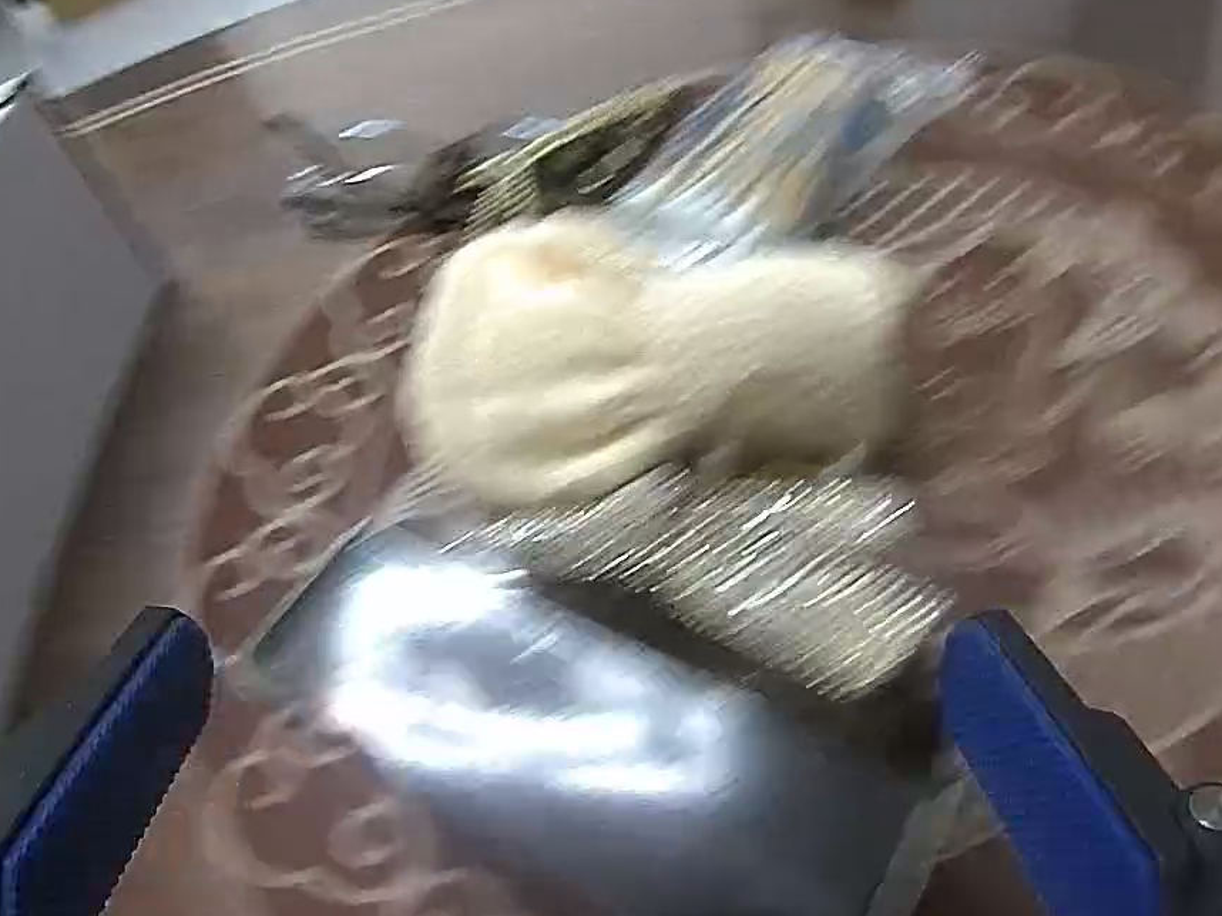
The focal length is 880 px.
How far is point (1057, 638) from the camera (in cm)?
15.3
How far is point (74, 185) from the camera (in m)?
0.268
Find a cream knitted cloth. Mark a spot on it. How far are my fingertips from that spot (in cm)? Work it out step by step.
Where the fingertips would meet: pixel (565, 593), depth ≈ 13.1 cm
Cream knitted cloth: pixel (570, 365), depth ≈ 17.0 cm
Forward = object depth - fingertip depth = 17.0 - 13.1 = 3.9 cm
Right of the fingertips ≈ 0.1 cm
Down from the fingertips ≈ -3.5 cm
Straight-line distance = √(forward² + right² + down²) = √(3.9² + 0.1² + (-3.5)²) = 5.2 cm
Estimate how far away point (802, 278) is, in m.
0.176
